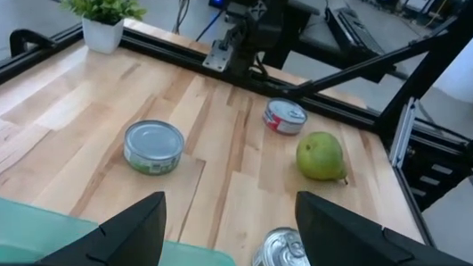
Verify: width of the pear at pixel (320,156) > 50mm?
yes

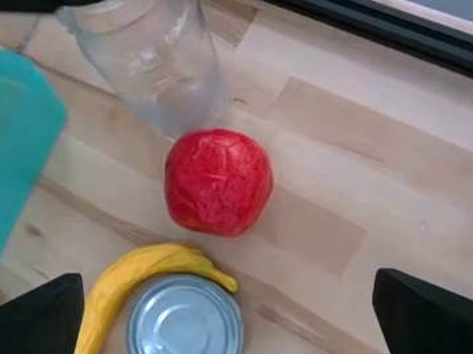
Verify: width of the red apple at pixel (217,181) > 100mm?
no

